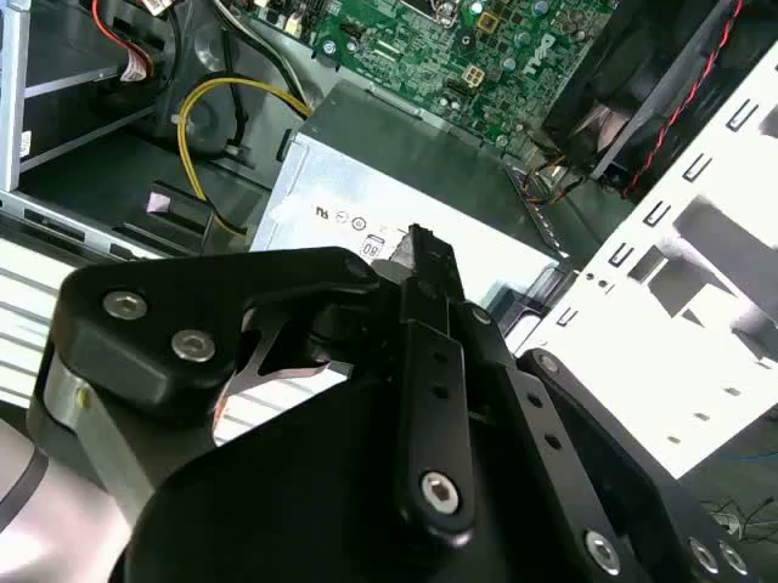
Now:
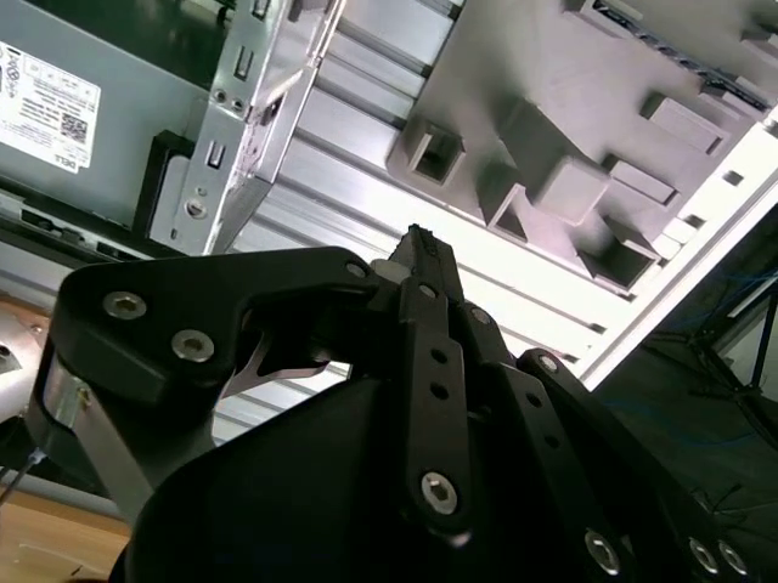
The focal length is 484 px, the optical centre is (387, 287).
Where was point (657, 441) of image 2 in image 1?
hidden
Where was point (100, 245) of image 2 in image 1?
hidden
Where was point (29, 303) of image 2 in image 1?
hidden
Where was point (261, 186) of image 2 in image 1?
hidden
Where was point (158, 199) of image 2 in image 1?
hidden
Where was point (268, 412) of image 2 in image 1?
hidden
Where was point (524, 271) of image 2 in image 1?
[677, 343]
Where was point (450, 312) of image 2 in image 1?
on the gripper
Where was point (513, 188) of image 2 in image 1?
[703, 285]
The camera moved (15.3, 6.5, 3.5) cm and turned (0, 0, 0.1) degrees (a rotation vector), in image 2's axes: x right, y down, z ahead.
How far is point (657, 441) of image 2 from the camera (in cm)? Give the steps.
Same point in image 1: hidden, so can't triangulate
Depth ≈ 167.9 cm
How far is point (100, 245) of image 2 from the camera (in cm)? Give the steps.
Same point in image 1: hidden, so can't triangulate
Depth ≈ 22.1 cm
